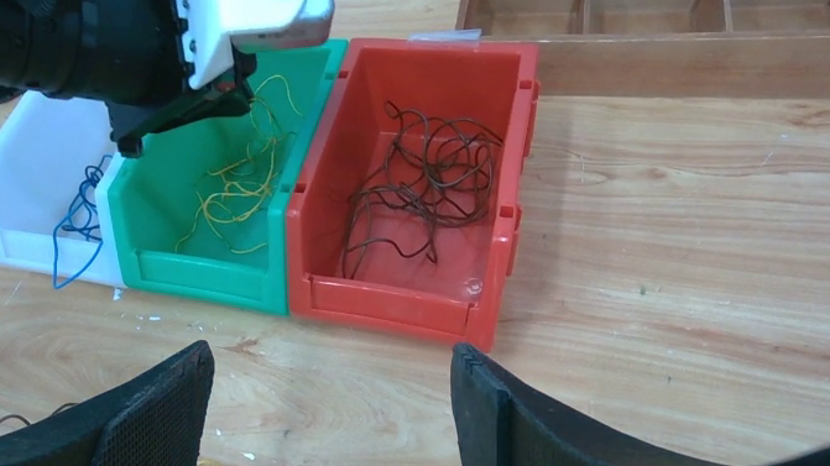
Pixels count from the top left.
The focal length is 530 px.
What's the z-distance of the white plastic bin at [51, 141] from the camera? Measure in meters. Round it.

Approximately 0.41 m

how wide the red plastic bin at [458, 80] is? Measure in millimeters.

Approximately 120 mm

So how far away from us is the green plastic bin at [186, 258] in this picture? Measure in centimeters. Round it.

Approximately 33 cm

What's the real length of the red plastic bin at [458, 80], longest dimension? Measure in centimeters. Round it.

Approximately 18 cm

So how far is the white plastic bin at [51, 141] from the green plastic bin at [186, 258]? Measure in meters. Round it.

Approximately 0.18 m

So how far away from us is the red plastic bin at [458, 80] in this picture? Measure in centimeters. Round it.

Approximately 34 cm

